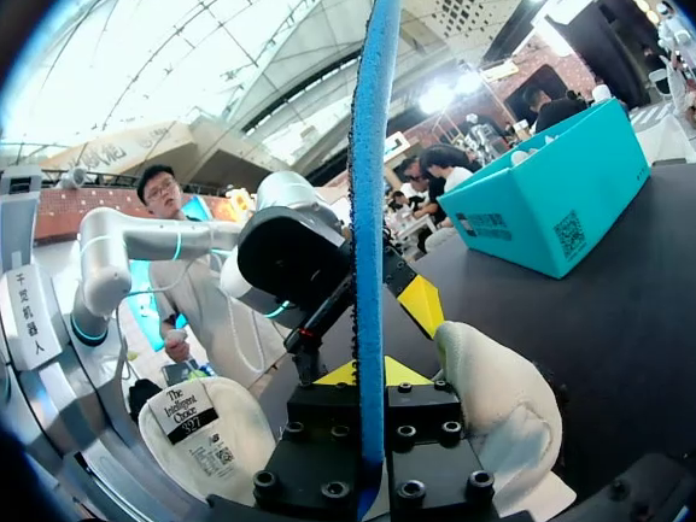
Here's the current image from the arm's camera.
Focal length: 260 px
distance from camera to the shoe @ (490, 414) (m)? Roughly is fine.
Approximately 0.07 meters
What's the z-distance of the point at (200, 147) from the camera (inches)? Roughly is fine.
Approximately 176 inches
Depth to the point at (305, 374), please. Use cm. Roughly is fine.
Approximately 19 centimeters
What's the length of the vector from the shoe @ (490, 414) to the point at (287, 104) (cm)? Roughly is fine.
Approximately 659 centimeters
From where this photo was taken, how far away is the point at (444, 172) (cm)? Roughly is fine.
Approximately 205 centimeters
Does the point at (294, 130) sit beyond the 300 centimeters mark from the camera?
Yes
